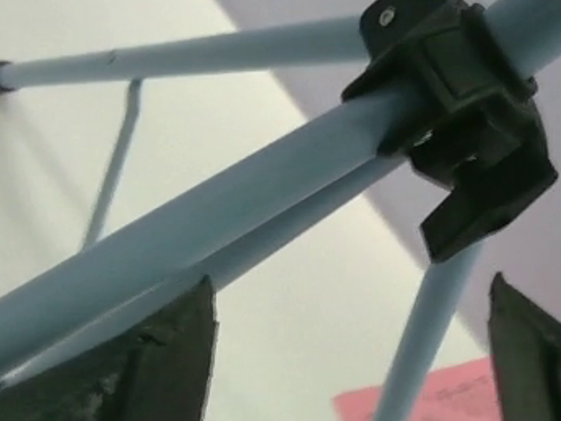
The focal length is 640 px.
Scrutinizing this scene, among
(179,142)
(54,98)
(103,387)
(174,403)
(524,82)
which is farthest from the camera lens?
(179,142)

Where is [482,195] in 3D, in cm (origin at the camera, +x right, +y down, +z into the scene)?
(4.8, -0.4, 14.9)

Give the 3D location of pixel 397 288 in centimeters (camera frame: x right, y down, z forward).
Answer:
(11.4, 7.6, 61.5)

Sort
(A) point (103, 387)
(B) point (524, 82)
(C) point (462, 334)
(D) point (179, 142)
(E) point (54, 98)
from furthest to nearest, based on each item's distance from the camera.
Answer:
1. (C) point (462, 334)
2. (D) point (179, 142)
3. (E) point (54, 98)
4. (B) point (524, 82)
5. (A) point (103, 387)

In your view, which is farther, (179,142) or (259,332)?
(179,142)

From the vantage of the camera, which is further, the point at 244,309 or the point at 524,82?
the point at 244,309

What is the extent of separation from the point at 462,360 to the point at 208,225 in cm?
56.0

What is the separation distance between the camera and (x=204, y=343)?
0.140 m

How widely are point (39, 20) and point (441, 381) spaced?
443 millimetres

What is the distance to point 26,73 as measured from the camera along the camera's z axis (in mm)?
387

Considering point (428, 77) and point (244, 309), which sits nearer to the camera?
point (428, 77)

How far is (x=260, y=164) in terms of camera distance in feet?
0.452

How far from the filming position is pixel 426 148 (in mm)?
145

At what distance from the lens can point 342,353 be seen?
49.9cm

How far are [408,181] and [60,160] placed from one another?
1.186 feet

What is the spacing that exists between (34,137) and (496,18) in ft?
1.071

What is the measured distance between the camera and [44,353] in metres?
0.141

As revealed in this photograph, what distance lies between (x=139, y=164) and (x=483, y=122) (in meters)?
0.343

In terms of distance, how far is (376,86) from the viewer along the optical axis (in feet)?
0.472

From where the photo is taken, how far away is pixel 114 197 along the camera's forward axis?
420 mm

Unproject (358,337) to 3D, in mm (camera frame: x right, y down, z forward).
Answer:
(65, 105, 527)

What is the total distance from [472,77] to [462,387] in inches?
20.86

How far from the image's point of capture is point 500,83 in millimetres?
136
